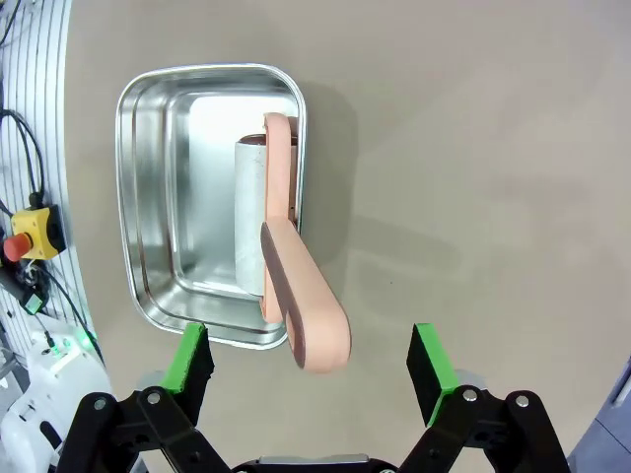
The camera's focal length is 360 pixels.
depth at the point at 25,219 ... 425 mm
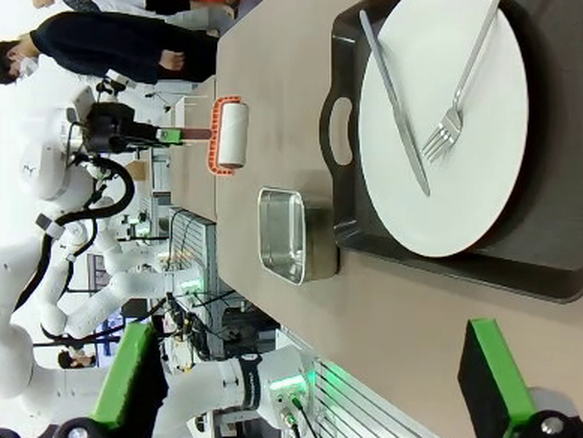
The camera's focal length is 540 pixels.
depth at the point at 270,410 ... 1187 mm
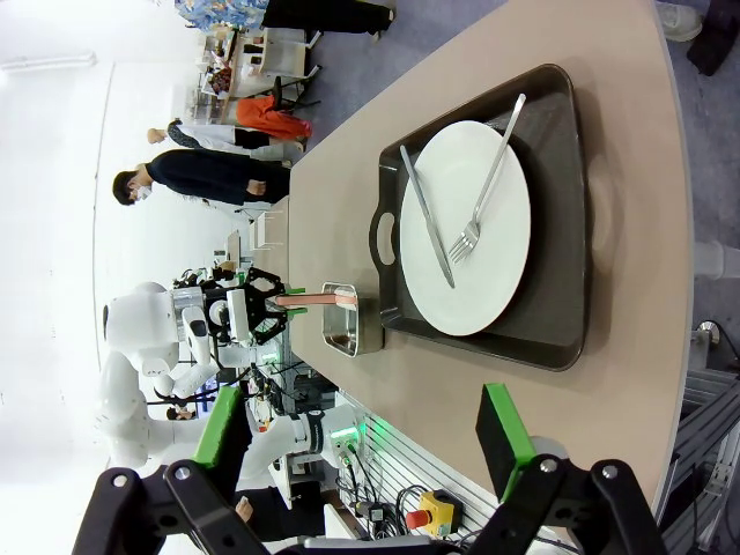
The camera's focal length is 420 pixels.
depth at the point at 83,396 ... 3694 mm
